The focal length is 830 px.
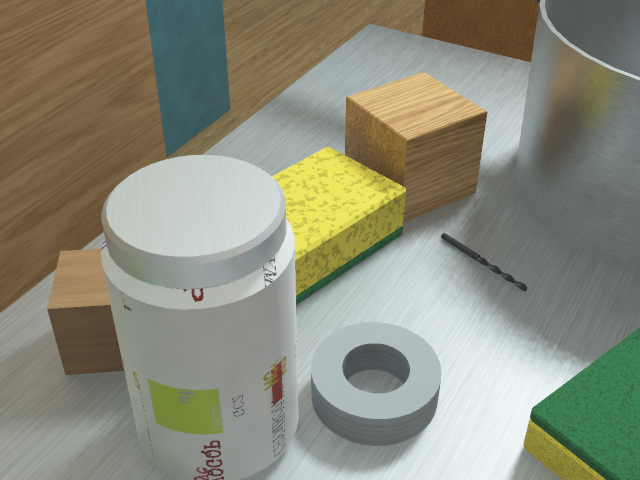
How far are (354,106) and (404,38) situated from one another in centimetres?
23.4

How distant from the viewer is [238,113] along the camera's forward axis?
2189 millimetres

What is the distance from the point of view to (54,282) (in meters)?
0.401

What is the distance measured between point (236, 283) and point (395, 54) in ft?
1.442

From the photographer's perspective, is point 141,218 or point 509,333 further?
point 509,333

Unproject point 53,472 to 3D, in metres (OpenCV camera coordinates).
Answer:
(-0.118, 0.103, 0.369)

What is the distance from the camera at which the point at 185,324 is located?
0.299 meters

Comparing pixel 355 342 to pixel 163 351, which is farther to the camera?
pixel 355 342

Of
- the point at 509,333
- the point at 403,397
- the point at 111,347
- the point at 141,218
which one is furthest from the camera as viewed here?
the point at 509,333

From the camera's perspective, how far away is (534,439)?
1.210ft

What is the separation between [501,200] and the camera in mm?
531

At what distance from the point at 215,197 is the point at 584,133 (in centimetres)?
23.6

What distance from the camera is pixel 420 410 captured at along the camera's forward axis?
375mm

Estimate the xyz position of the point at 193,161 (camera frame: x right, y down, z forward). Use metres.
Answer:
(-0.050, -0.031, 0.332)

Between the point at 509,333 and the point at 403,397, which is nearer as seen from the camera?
the point at 403,397

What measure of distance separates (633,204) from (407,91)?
5.95 inches

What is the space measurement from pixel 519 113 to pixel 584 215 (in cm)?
15.9

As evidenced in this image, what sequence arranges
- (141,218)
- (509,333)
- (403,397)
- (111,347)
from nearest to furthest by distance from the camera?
(141,218), (403,397), (111,347), (509,333)

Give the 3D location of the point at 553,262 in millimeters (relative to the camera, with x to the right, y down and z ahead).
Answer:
(135, 13, 483)

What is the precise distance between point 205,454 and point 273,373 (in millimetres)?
47

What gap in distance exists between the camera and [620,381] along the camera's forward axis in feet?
1.235

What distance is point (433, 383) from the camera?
38.5 centimetres

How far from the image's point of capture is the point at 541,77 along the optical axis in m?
0.482
